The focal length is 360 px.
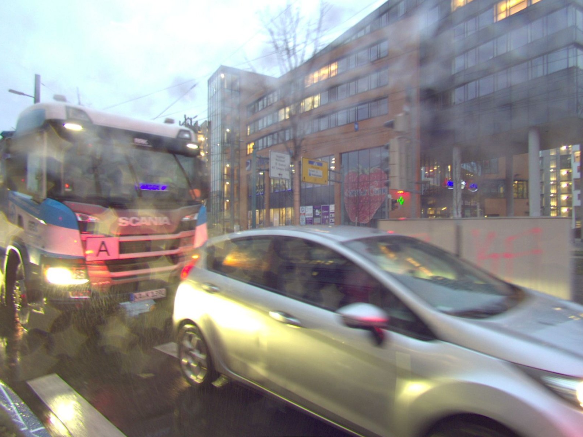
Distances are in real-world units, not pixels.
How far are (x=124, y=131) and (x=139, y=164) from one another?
5.05 feet

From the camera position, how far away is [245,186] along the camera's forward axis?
207 ft

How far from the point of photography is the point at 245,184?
207 feet

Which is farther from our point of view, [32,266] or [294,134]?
[294,134]

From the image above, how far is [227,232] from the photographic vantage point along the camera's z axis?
3363 millimetres

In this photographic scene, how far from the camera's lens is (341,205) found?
3593 cm

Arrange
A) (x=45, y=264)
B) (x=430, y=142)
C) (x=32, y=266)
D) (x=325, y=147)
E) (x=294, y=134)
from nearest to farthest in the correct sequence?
(x=45, y=264) → (x=32, y=266) → (x=294, y=134) → (x=430, y=142) → (x=325, y=147)

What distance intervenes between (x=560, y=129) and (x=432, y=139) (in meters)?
11.4

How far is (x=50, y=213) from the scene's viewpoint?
14.5ft

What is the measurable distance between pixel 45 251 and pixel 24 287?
3.77 ft

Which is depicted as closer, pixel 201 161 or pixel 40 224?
pixel 40 224

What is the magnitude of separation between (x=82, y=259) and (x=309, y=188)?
1097 inches

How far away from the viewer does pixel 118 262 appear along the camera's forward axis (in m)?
4.87

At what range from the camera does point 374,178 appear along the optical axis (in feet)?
135

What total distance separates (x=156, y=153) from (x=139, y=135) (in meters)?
1.95

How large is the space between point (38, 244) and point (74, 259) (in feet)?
1.60

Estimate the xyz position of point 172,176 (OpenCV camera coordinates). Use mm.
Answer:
(-2194, -765, 6767)

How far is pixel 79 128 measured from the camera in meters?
4.60

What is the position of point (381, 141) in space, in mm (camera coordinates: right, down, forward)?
(9937, -8252, 40053)

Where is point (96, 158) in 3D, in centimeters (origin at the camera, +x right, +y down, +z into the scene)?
(-344, -103, 643)

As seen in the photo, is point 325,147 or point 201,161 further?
point 325,147

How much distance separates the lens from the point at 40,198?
4.52m

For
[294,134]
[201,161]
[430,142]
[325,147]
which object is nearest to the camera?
[201,161]
